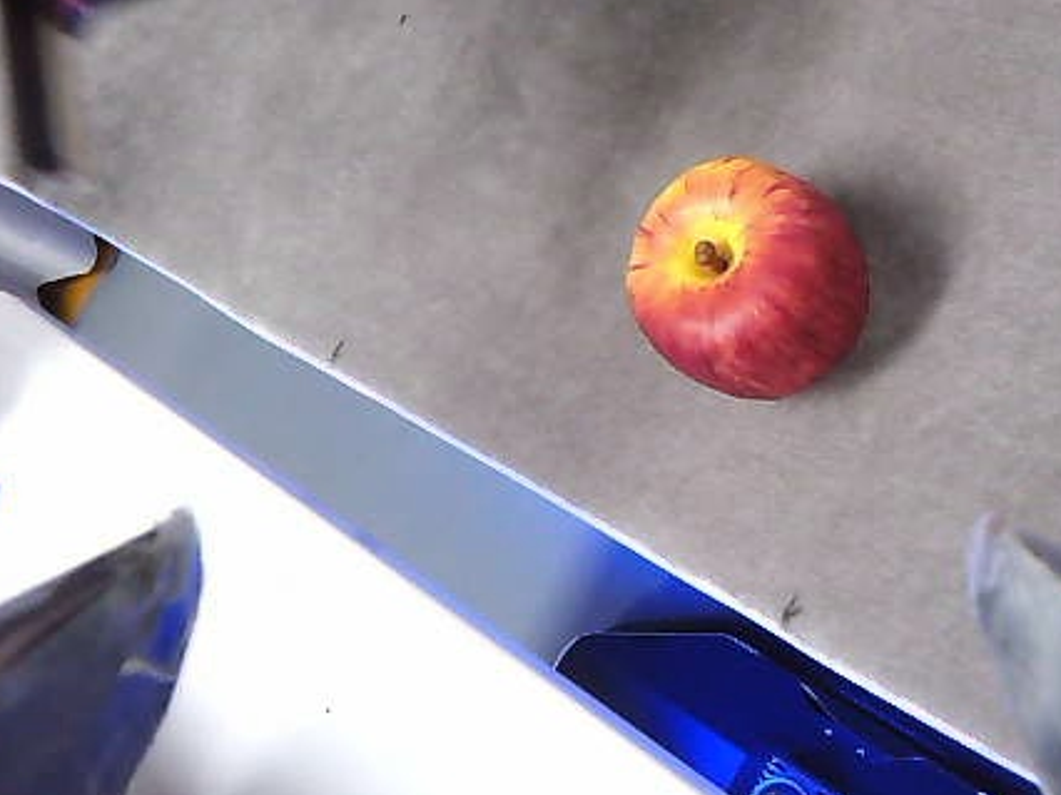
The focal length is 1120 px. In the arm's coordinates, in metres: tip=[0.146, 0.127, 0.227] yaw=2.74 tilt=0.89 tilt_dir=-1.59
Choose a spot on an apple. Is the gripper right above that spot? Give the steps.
Apple: pixel (750, 272)
Spot straight below the gripper: (912, 727)
Error right in the image: about -0.021 m
Error up in the image: about 0.117 m
Image right, in the arm's axes = (cos(yaw), sin(yaw)) = (cos(2.74), sin(2.74)) = (-0.920, 0.391)
Image up, in the arm's axes = (-sin(yaw), cos(yaw)) = (-0.391, -0.920)
Move = error right * image right + error up * image up = -0.021 * (-0.920, 0.391) + 0.117 * (-0.391, -0.920) = (-0.026, -0.116) m
Goal = tip + move = (0.146, 0.127) + (-0.026, -0.116) = (0.120, 0.011) m
Distance to move = sqrt((-0.026)^2 + (-0.116)^2) = 0.119 m
Lined up (within 0.02 m)? 0.119 >= 0.02, so no
